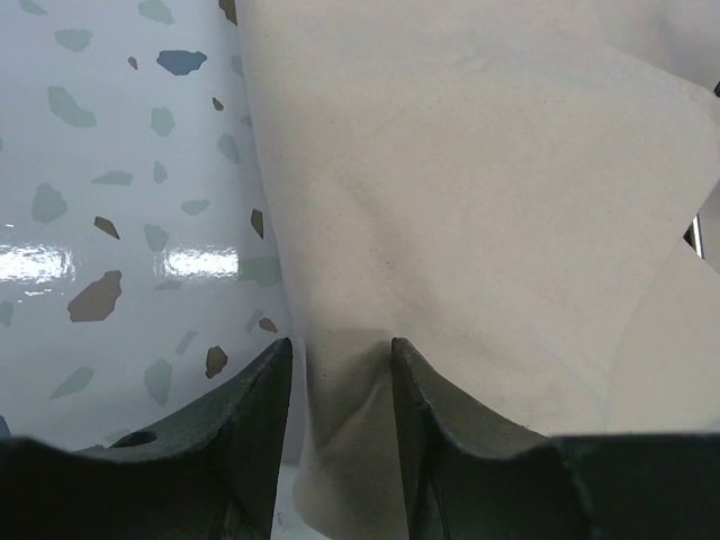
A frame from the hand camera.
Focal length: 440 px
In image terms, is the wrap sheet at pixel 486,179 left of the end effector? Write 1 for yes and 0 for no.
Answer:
0
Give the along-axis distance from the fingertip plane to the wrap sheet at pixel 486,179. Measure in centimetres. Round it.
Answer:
Roughly 9 cm.
